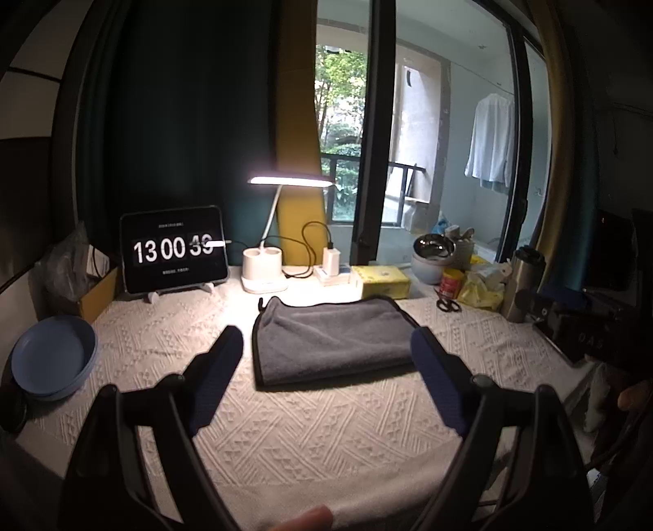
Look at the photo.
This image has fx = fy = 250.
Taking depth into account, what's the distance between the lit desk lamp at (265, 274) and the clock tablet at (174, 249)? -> 22.2 cm
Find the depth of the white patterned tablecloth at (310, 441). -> 22.6 cm
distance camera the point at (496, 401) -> 6.1 cm
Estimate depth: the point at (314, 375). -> 31.2 cm
